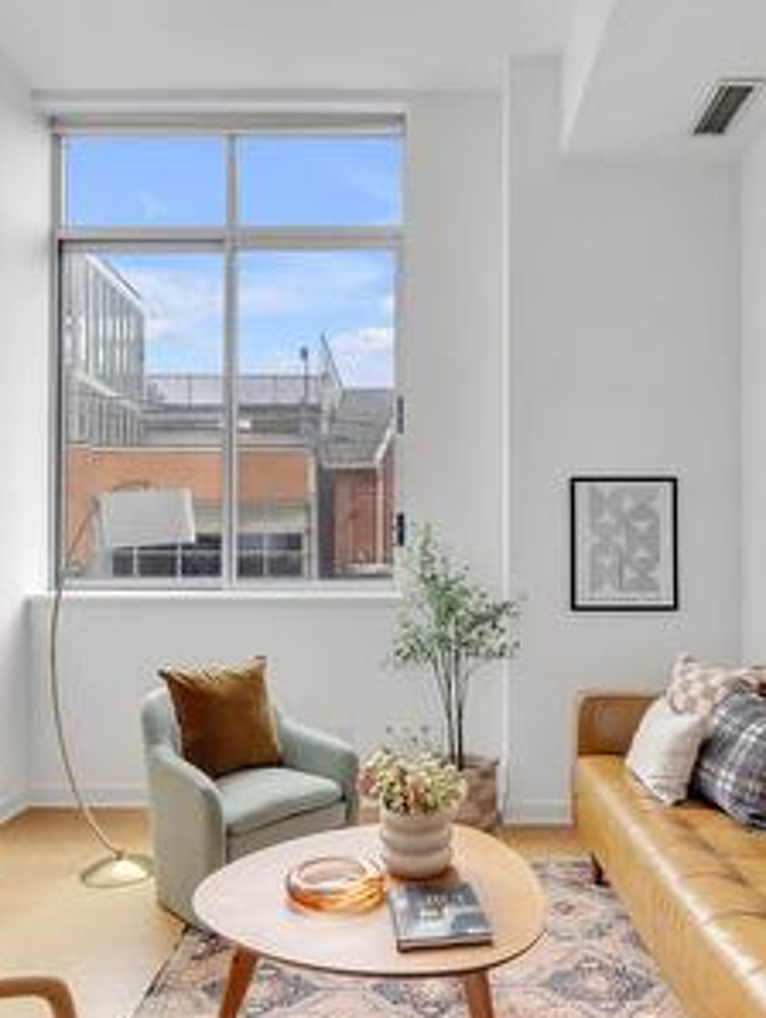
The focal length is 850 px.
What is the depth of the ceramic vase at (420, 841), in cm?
222.7
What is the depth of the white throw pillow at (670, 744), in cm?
287.9
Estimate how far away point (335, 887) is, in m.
2.16
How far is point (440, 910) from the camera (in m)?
1.98
